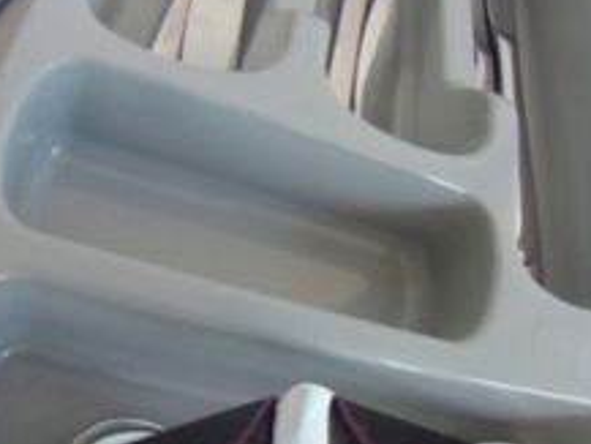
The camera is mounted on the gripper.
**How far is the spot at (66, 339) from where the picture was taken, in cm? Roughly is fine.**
13 centimeters.

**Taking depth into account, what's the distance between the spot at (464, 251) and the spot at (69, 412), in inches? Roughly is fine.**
That's roughly 4 inches.

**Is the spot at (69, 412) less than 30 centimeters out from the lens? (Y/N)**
Y.

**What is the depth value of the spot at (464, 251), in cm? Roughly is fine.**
Maybe 17 centimeters.

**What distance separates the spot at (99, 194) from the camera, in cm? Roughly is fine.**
Looks like 16 centimeters.

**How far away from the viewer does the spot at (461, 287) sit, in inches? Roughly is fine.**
About 7 inches.

